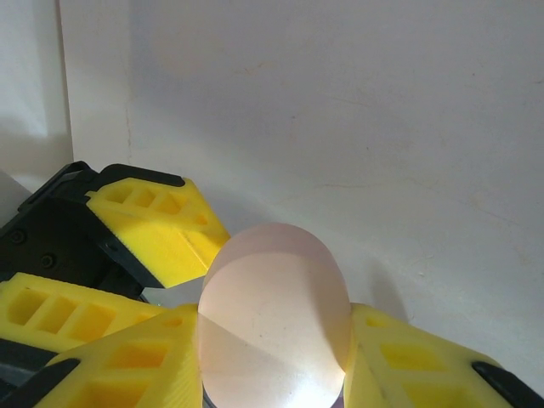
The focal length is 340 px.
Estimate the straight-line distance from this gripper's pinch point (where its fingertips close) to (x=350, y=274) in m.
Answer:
0.112

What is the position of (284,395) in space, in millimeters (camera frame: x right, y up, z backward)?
(3, -47, -82)

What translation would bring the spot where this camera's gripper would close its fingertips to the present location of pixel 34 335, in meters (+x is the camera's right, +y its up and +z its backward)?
(-0.069, -0.004, -0.001)

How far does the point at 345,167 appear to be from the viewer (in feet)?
0.601

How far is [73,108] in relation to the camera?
480 mm

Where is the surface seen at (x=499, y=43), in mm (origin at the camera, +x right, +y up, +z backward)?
(87, 61, -125)

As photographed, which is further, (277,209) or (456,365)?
(277,209)

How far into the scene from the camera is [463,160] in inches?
5.58

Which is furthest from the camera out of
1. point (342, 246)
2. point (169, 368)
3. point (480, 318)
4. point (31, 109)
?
point (31, 109)

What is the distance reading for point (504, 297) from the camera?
0.464 ft

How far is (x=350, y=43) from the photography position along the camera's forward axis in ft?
0.547

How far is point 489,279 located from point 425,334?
0.093 m

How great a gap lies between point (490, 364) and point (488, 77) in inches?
4.46

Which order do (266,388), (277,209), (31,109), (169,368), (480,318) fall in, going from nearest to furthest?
(169,368) < (266,388) < (480,318) < (277,209) < (31,109)

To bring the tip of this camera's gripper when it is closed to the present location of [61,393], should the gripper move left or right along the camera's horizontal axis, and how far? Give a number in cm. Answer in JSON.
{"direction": "left", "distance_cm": 3.5}

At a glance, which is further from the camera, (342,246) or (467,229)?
(342,246)

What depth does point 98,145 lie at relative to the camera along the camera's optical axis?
0.441 meters

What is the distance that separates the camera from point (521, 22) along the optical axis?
120mm

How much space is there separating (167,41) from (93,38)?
16.8cm

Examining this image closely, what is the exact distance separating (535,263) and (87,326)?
0.537 ft

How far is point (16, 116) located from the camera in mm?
487

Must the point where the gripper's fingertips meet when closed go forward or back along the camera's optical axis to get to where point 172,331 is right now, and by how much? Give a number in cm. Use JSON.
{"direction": "back", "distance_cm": 1.9}

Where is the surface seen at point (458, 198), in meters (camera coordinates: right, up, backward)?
(0.083, 0.002, -0.146)

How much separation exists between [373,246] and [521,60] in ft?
0.339

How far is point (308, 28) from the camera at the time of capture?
0.181m

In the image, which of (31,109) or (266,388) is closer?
(266,388)

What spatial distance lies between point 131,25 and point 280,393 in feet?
1.137
